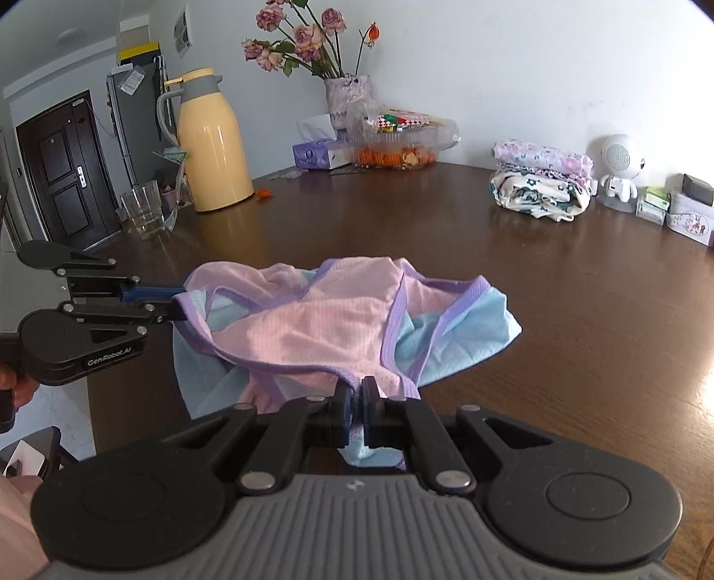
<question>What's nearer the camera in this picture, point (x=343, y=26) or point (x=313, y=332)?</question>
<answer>Point (x=313, y=332)</answer>
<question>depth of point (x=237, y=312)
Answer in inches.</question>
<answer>About 12.0in</answer>
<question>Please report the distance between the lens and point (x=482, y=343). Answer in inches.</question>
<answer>About 9.0in</answer>
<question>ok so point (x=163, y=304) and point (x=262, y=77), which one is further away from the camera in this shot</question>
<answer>Point (x=262, y=77)</answer>
